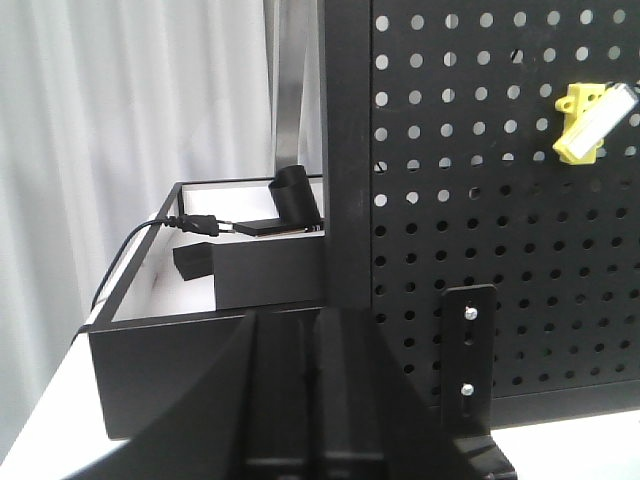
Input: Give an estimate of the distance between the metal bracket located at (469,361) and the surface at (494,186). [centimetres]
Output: 9.5 cm
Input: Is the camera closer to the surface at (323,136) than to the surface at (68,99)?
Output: yes
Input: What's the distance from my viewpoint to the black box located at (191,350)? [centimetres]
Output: 28.1 cm
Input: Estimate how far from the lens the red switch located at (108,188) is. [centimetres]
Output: not in frame
